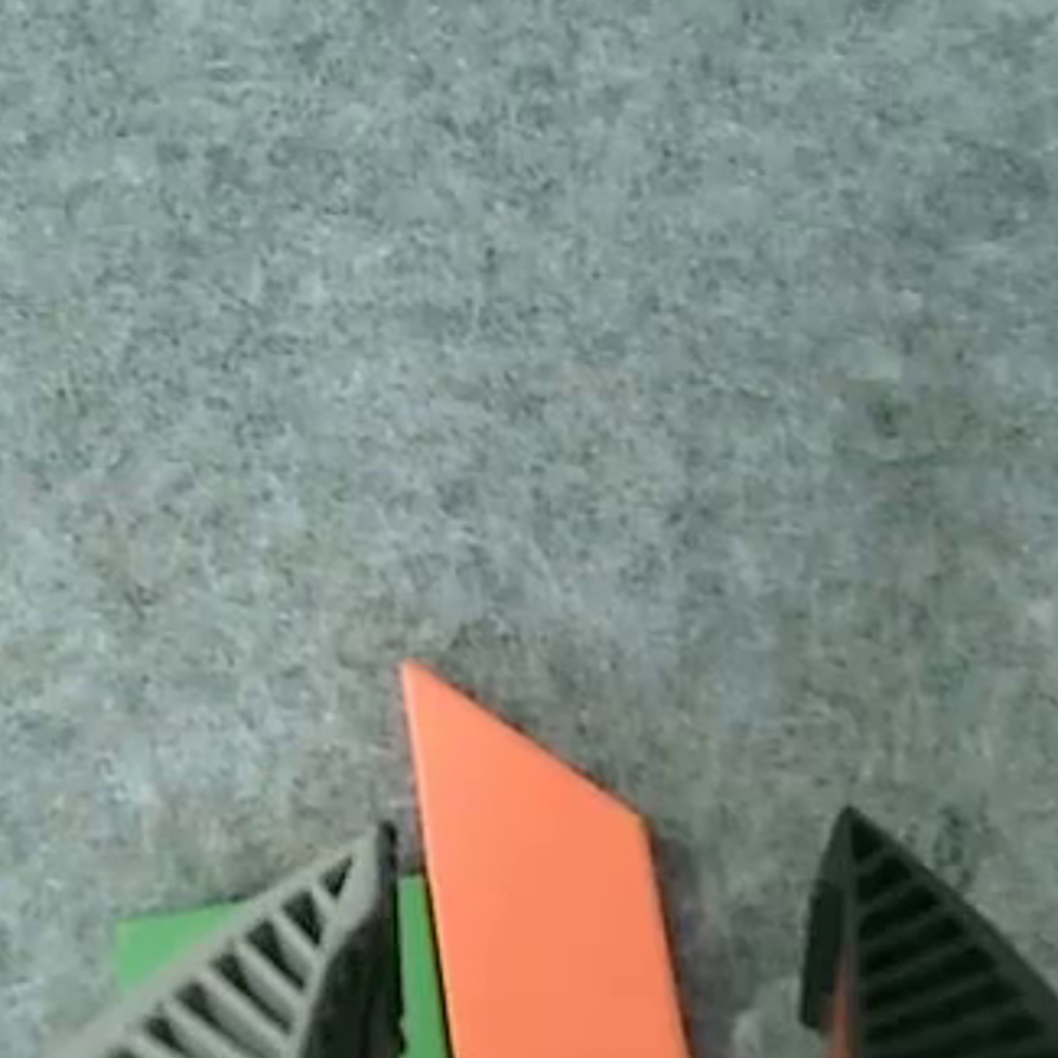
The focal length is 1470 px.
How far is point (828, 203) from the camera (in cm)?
20.1
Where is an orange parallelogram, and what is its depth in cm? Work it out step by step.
Position in the image: (551, 952)
Endpoints: (442, 983), (673, 941)
Span in pixels = √((673 - 442)² + (983 - 941)²) = 235 px
True span ≈ 2.6 cm
Depth = focal length × true span / span in pixels = 1470 × 2.6 / 235 = 16.3 cm
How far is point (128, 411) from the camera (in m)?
0.191
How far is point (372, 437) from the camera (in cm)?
19.0
